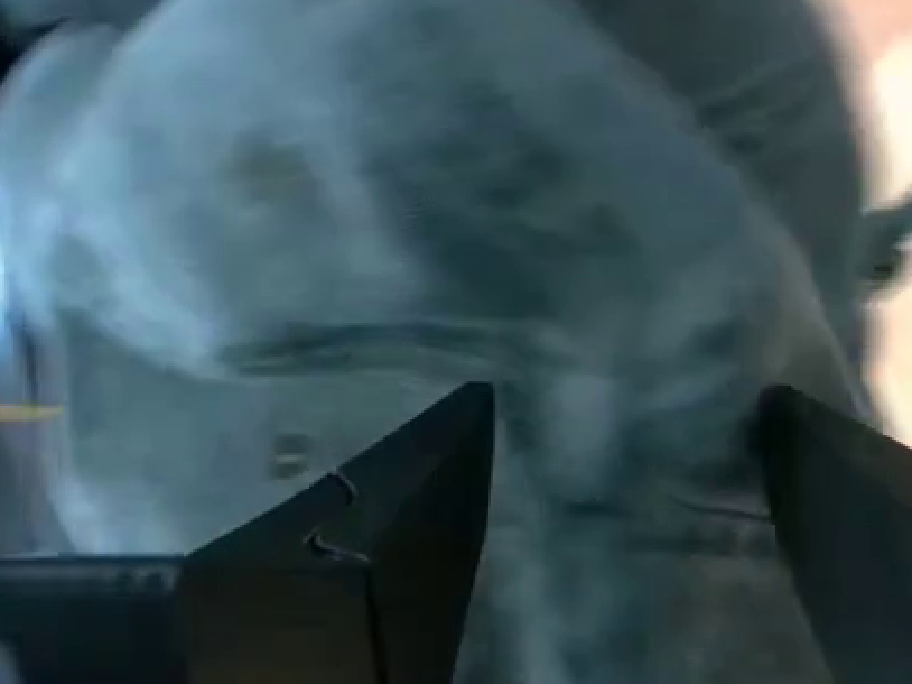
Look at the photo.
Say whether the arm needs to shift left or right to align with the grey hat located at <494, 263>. Left
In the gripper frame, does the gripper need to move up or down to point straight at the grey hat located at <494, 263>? Up
